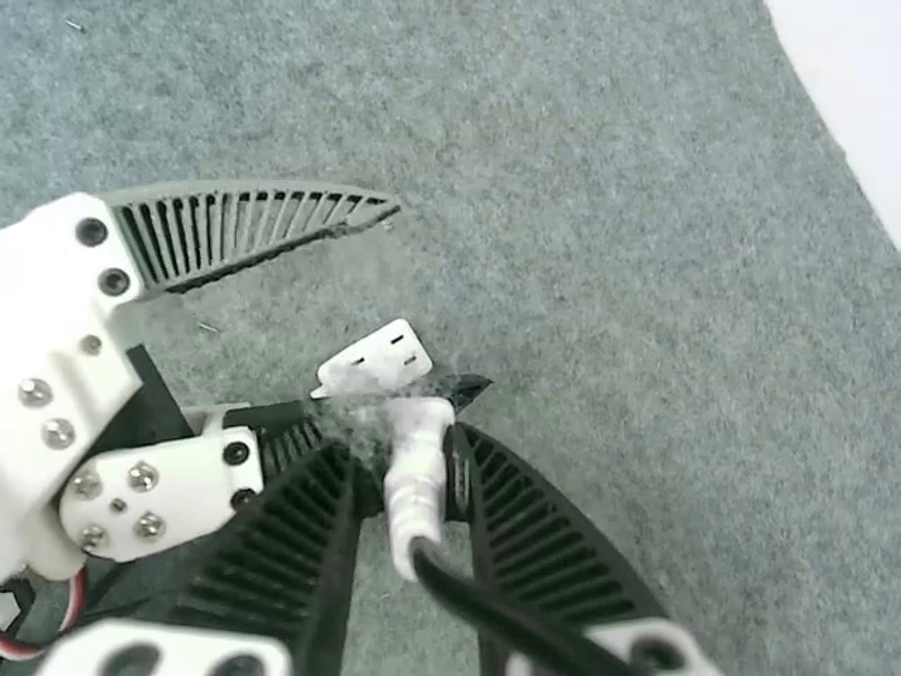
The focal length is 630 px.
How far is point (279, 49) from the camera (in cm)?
33.1
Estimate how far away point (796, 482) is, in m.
0.34
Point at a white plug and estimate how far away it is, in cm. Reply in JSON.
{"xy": [420, 418], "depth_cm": 13.3}
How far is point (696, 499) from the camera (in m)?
0.34
